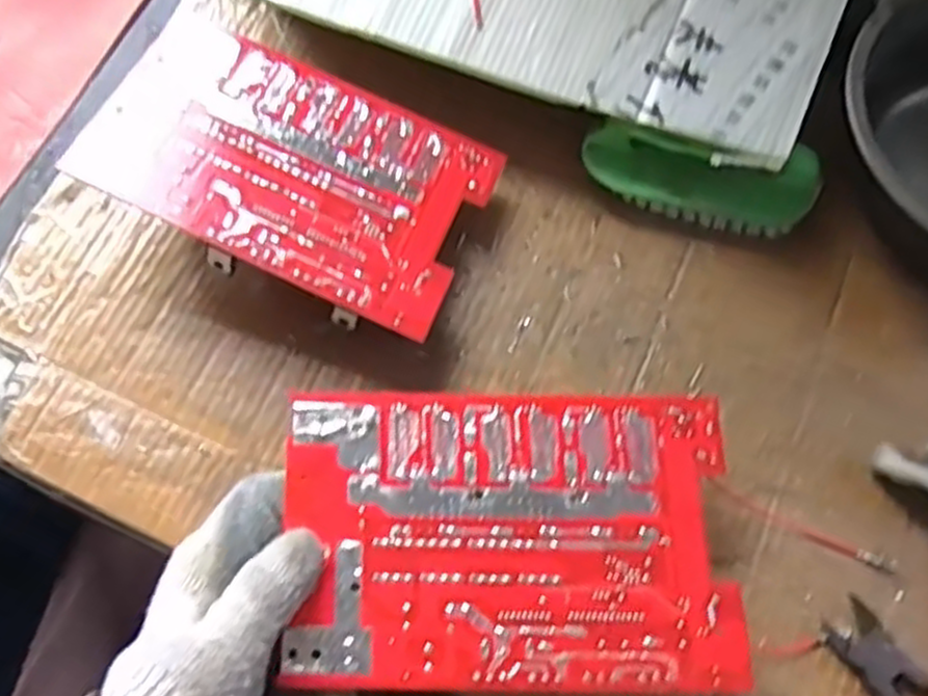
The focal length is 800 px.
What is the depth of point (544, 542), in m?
0.350
